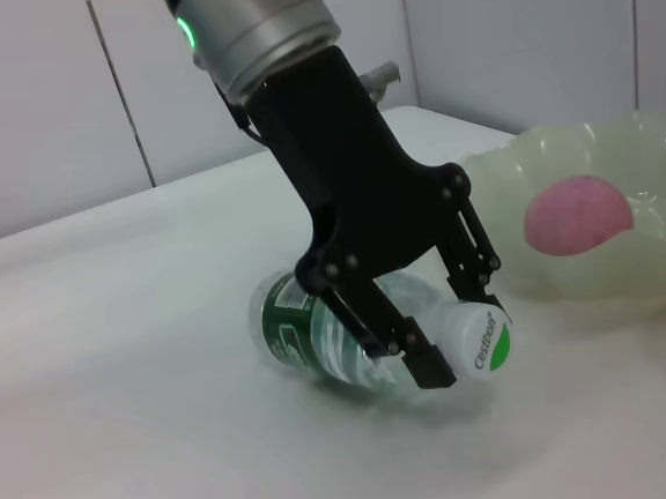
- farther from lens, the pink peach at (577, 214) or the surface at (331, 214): pink peach at (577, 214)
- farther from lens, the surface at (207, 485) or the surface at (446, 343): surface at (207, 485)
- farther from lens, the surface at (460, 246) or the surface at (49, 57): surface at (49, 57)
